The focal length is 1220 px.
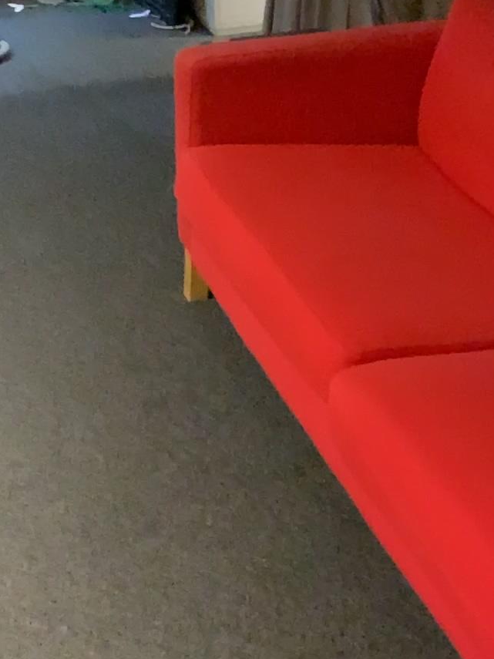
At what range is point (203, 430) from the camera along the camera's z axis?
2547 mm

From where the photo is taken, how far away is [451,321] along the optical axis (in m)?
2.12

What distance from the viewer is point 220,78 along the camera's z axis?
2.70m

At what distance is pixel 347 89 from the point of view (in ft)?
9.31

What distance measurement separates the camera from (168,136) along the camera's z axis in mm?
3794

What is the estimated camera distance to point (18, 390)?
2.68m

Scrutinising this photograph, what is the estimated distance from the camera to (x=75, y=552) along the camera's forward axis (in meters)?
2.23

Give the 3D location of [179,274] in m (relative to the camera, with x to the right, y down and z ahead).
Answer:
(-0.17, -0.14, 3.10)

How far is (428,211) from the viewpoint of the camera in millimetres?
2533

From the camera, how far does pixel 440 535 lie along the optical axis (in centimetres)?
166
